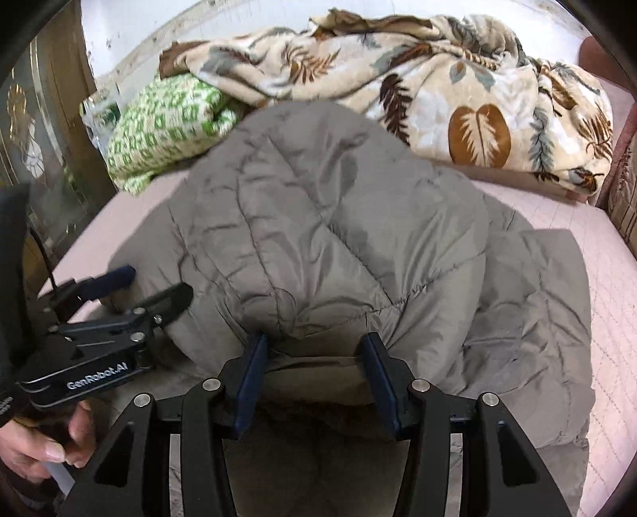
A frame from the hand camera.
pixel (323, 404) depth (from camera):
118 mm.
pixel (265, 261) distance from lens:
127 mm.
pixel (196, 230) camera depth:
147 mm.
depth offset pixel (411, 220) relative to pixel (154, 420):
67 mm.
Euclidean distance pixel (154, 420) to pixel (401, 372):
89 mm.
